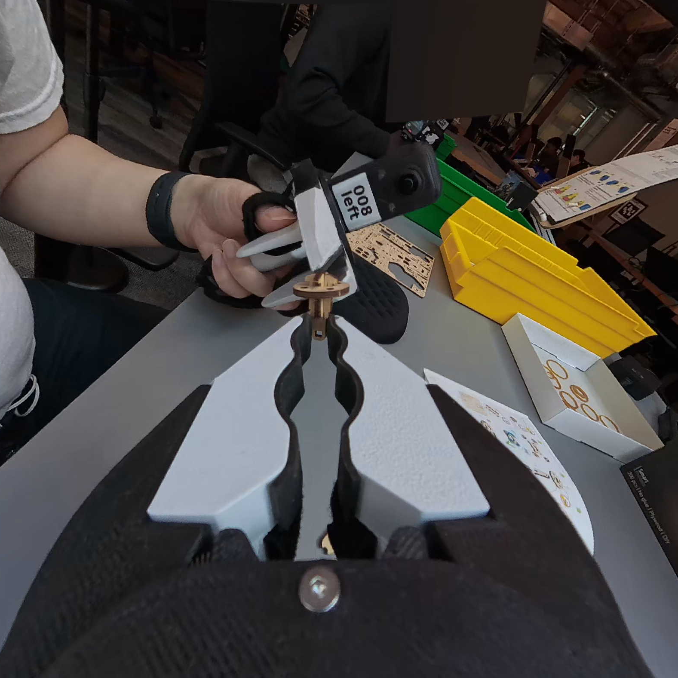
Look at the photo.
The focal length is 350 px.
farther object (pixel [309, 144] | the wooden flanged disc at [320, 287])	pixel [309, 144]
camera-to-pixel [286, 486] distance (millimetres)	71
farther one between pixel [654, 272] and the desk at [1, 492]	pixel [654, 272]
